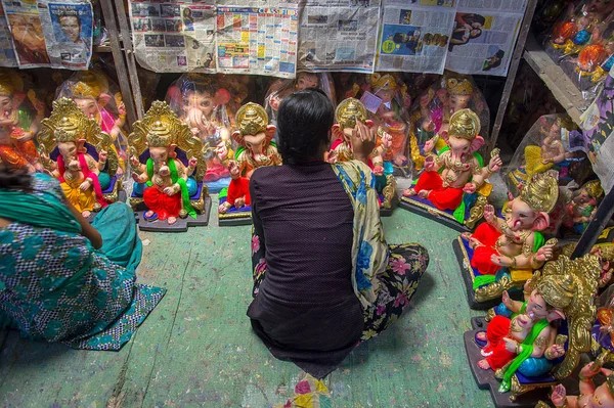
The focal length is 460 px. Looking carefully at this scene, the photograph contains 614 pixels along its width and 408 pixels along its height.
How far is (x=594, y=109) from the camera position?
2.50m

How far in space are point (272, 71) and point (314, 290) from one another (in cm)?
210

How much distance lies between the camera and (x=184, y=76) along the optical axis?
3.78m

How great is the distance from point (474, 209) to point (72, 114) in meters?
2.87

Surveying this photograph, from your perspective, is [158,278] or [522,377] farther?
[158,278]

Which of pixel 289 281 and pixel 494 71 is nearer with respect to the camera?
pixel 289 281

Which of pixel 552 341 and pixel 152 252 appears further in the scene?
pixel 152 252

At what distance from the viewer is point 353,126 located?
10.2ft

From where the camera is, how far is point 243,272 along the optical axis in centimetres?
301

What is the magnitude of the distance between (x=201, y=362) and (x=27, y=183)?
125 cm

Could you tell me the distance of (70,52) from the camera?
3.42 m

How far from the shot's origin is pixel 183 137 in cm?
317

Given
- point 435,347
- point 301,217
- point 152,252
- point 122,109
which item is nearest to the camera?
point 301,217

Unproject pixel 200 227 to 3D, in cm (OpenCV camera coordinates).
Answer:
(-78, 17, 336)

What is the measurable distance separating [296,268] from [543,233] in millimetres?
1690

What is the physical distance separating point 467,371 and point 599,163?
130cm

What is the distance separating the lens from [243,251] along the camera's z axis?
3.17 m

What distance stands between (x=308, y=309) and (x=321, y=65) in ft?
7.01

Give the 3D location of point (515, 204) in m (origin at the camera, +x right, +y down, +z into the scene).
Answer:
(1.16, 0.00, 2.54)

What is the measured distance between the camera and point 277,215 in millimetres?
2025

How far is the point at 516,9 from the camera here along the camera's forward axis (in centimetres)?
329

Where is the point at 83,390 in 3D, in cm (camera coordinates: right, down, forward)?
(-114, 95, 234)

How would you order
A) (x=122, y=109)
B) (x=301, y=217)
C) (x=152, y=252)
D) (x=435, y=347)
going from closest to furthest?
(x=301, y=217) < (x=435, y=347) < (x=152, y=252) < (x=122, y=109)
